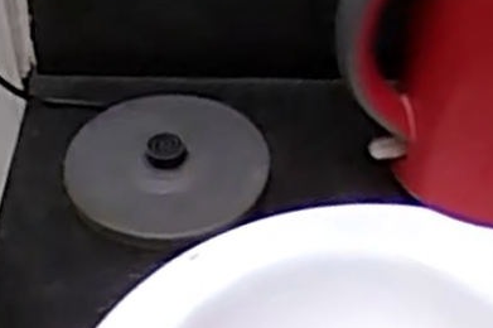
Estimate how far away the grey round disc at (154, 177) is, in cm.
76.4
